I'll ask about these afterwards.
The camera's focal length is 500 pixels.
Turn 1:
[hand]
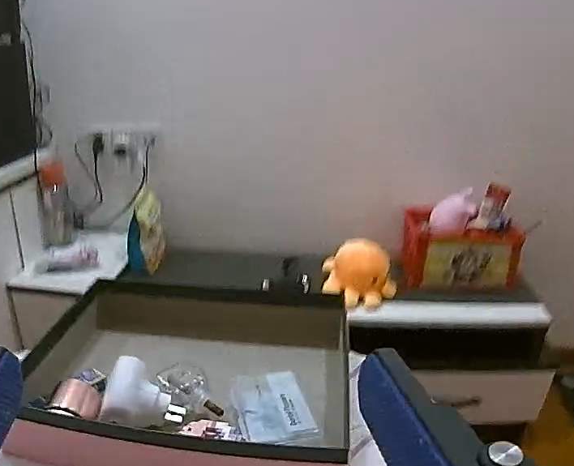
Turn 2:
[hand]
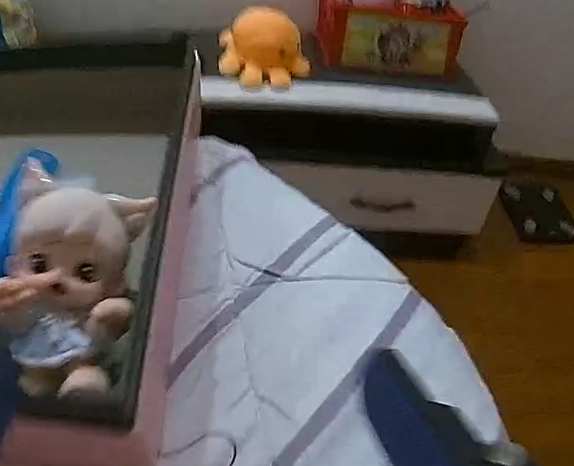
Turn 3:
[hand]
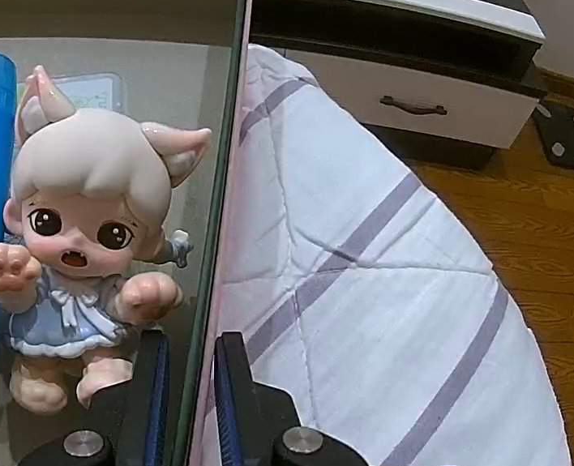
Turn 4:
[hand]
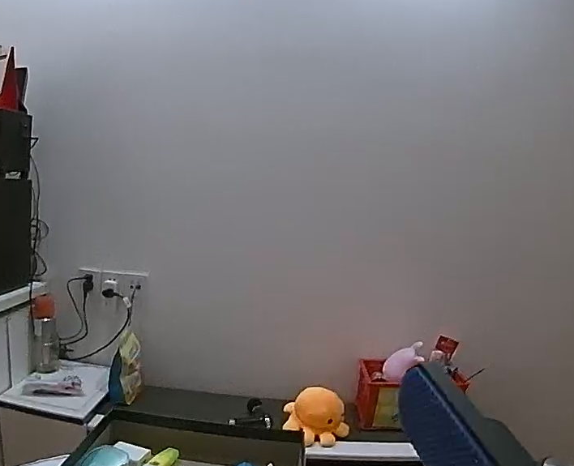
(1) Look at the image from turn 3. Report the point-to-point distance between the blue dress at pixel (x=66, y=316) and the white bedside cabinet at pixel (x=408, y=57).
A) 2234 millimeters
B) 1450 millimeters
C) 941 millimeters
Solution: C)
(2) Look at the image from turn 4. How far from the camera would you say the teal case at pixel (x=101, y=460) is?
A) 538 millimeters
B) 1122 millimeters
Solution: A)
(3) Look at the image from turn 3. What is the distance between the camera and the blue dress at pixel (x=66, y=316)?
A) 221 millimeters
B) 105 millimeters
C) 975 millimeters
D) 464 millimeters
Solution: B)
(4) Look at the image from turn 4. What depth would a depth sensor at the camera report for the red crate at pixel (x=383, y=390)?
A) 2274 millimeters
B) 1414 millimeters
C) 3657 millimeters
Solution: B)
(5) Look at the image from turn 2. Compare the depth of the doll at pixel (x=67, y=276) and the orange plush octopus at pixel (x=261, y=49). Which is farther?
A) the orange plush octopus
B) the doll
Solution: A)
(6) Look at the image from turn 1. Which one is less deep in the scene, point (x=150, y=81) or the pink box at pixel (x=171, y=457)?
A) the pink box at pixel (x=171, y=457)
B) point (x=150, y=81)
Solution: A)
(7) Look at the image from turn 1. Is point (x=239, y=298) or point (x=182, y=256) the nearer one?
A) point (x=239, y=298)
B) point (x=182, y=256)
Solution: A)
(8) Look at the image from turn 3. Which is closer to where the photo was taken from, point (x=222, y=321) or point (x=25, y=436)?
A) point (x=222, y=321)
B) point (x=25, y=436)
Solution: B)
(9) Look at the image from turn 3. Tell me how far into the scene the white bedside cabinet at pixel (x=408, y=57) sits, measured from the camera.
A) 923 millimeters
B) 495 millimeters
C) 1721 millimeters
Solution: A)
